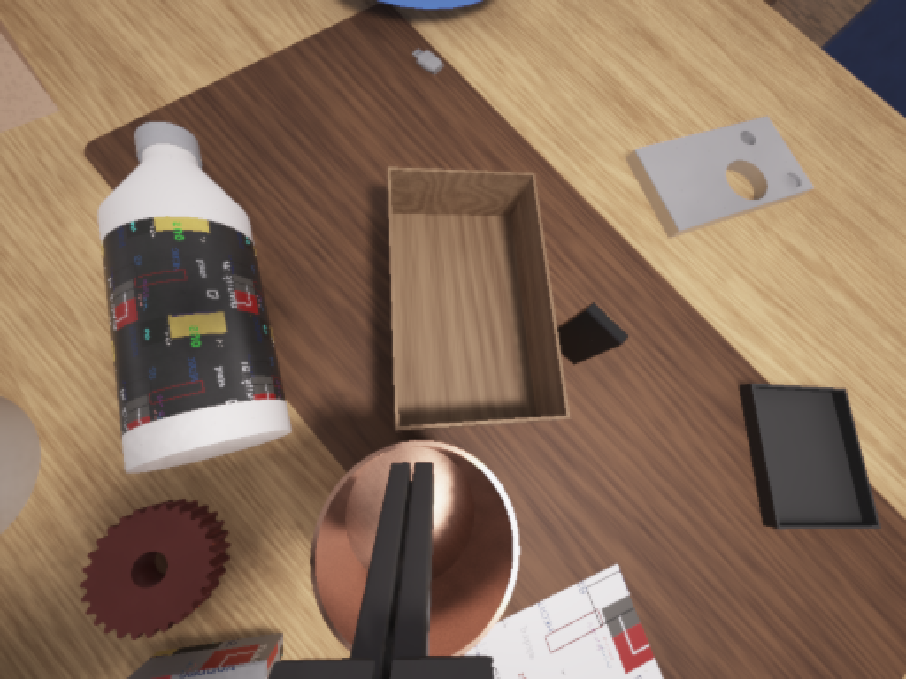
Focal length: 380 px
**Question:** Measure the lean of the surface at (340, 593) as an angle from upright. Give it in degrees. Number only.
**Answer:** 1

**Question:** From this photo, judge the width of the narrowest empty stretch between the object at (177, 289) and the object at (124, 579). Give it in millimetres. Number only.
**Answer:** 17

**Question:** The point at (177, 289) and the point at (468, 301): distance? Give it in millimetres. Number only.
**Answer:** 159

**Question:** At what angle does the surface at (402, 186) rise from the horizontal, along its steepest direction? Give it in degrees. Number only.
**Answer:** 90

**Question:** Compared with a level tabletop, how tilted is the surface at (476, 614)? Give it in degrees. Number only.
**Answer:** 89

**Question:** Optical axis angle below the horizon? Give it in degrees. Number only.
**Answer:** 73

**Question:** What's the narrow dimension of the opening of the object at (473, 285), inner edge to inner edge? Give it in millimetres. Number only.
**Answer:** 87

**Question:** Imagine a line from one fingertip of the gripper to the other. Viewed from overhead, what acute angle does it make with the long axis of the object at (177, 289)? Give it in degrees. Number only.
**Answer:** 74

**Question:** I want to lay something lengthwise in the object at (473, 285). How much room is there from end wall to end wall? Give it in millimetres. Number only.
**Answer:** 147

